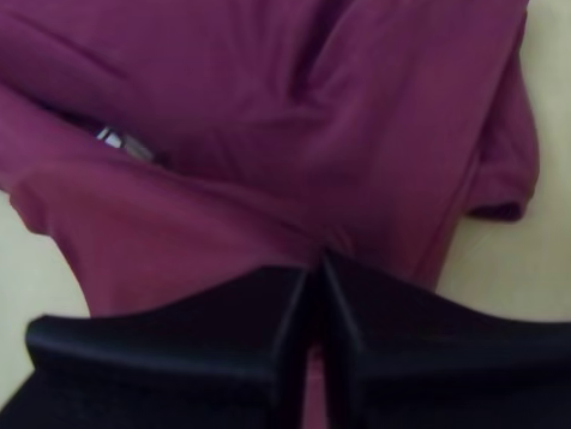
When the point at (36, 7) and the point at (256, 170) are compared by distance to the camera, the closer is the point at (256, 170).
Measured from the camera, the shirt at (162, 36) is 20.2 cm away.
The scene depth at the point at (24, 77) is 22.8 cm.
The photo places the point at (283, 182) at a depth of 19.0 cm.
The camera is separated from the point at (440, 89) by 16.5 cm.
Looking through the camera, the point at (121, 120) is about 21.1 cm away.
From the lens, the point at (222, 174) is about 20.1 cm away.
